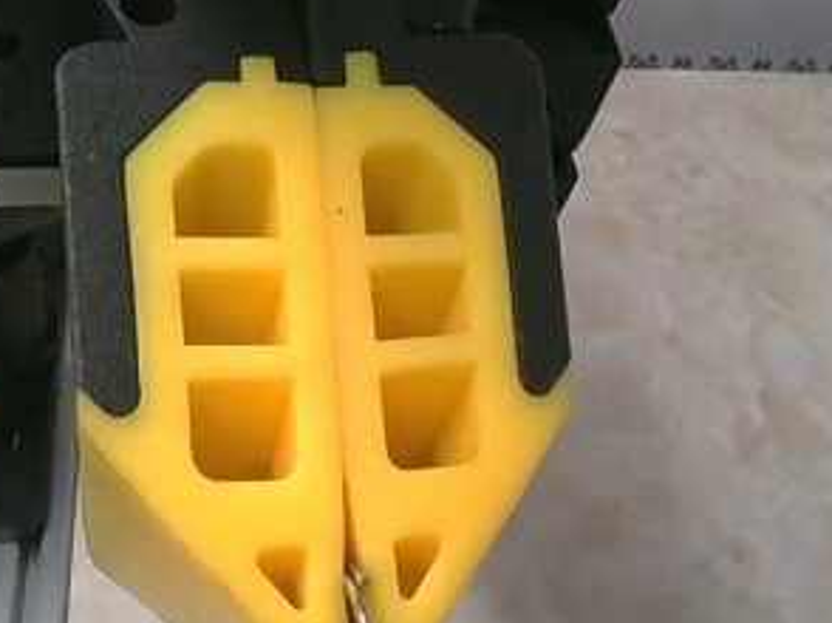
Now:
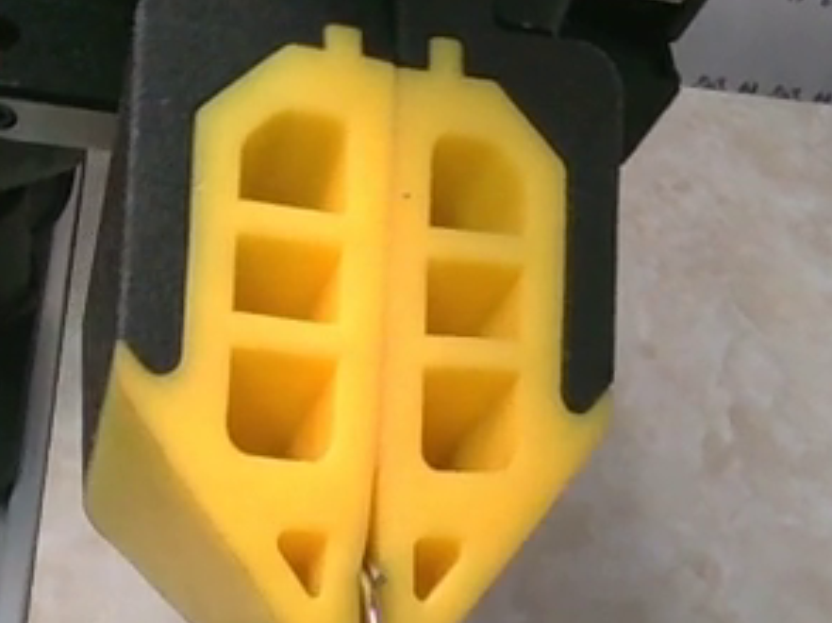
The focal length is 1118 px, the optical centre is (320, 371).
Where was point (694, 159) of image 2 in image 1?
[707, 143]
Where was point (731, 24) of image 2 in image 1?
[734, 2]
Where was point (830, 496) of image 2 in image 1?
out of view
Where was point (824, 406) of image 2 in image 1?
out of view
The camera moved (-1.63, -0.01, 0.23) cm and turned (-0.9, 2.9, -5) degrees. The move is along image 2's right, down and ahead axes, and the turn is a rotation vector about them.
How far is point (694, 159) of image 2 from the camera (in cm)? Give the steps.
Same point in image 1: (707, 143)
Lens distortion: small
Without the rotation = (707, 143) rotated by (0.9, -2.9, 5) degrees = (665, 160)
Parallax in x = 665 - 694 = -29 px
Pixels from centre = 665 - 320 = 345 px
Depth = (focal length * move right - pixels from centre * move ahead) / parallax = (1118 * (-1.63) - 345 * 0.23) / (-29) = (-1822.34 - 79.35) / (-29) = -1901.69 / (-29) = 65.6 cm
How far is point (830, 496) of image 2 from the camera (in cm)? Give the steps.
Same point in image 1: out of view, so can't triangulate
Depth ≈ 48.6 cm
